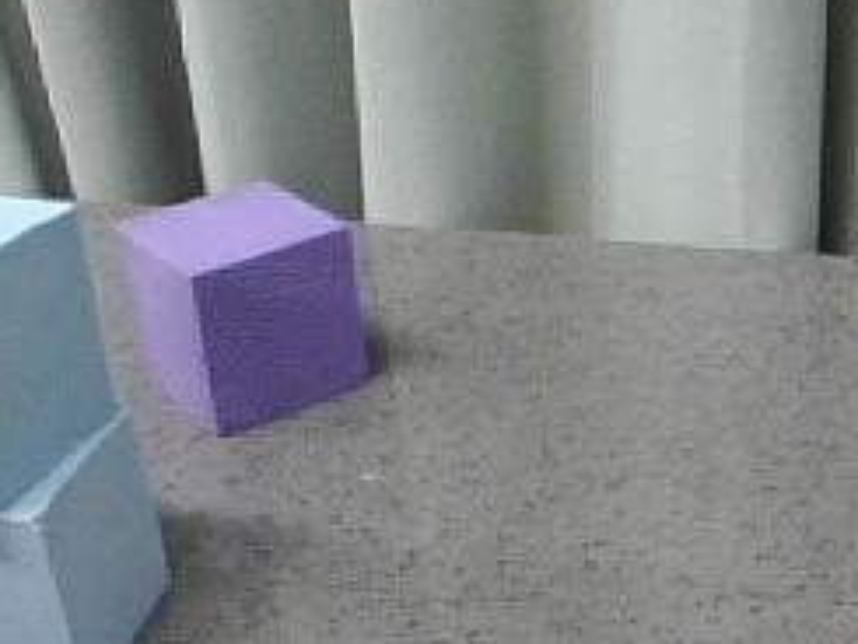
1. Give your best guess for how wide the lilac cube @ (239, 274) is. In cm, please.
Approximately 7.8 cm
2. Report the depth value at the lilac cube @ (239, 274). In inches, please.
Approximately 22.0 in
